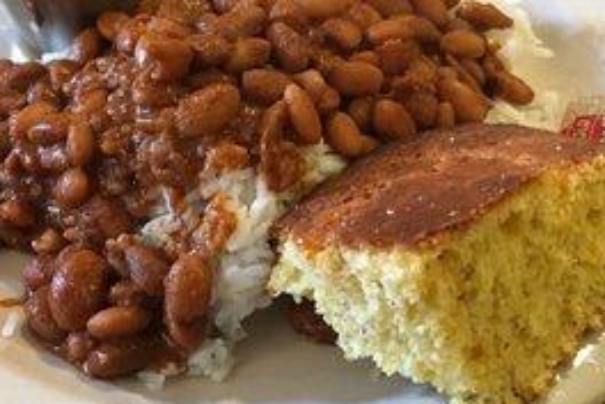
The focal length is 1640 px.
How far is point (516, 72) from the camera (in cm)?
51.5
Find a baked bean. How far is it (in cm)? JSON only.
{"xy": [186, 299], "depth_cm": 42.1}
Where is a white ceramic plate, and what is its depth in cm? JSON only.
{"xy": [278, 377], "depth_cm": 42.4}
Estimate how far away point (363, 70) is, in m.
0.465
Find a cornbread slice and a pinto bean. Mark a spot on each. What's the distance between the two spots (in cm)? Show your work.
Cornbread slice: at (475, 253), depth ≈ 38.7 cm
Pinto bean: at (76, 288), depth ≈ 42.9 cm
Gap in the image plane ≈ 10.2 cm
Depth gap = 42.9 - 38.7 = 4.2 cm
Total distance = sqrt(gap in the image plane^2 + depth gap^2) = sqrt(10.2^2 + 4.2^2) = 11.0 cm
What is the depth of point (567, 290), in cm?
40.4
